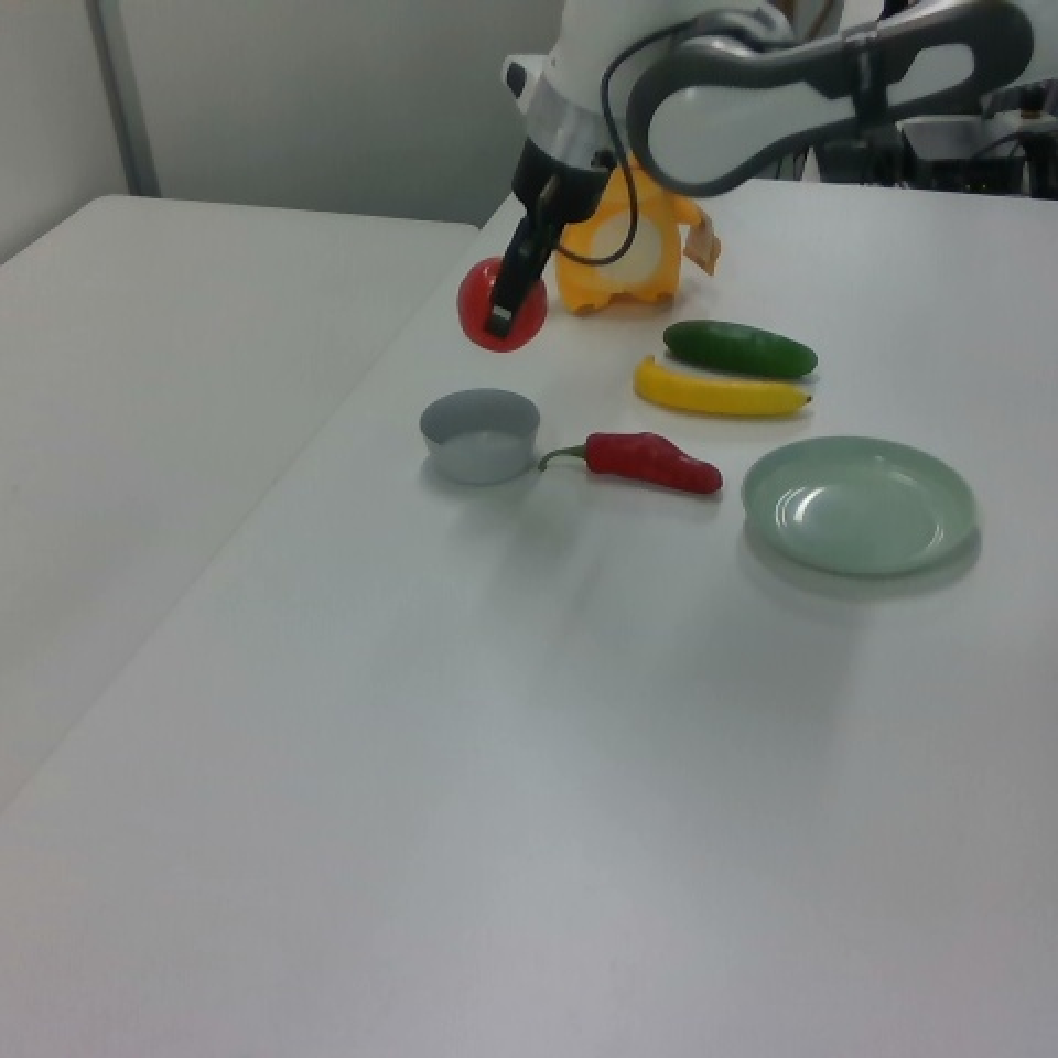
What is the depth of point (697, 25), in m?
0.948
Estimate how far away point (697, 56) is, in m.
0.891
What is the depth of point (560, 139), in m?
1.027
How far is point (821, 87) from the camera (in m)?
0.870
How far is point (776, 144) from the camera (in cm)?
89.9
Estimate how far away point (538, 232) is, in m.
1.092
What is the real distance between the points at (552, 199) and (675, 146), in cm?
17.8
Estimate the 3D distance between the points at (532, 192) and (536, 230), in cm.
3.1
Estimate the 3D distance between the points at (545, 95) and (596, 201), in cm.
10.0
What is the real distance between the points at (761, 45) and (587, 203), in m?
0.196
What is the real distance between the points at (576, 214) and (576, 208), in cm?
0.7
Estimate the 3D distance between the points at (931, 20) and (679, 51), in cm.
16.1
